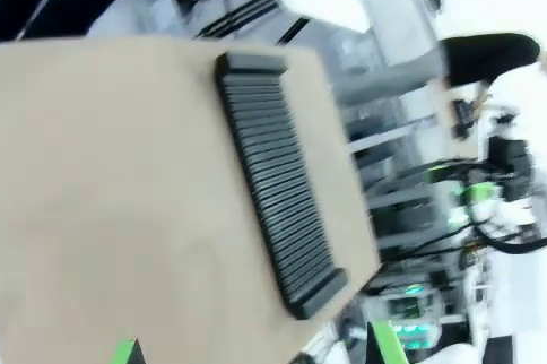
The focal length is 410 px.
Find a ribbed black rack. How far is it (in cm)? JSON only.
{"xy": [309, 279], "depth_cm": 76.1}
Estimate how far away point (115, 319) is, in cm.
47.9
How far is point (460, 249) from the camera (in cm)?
224.2
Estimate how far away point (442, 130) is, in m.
2.014
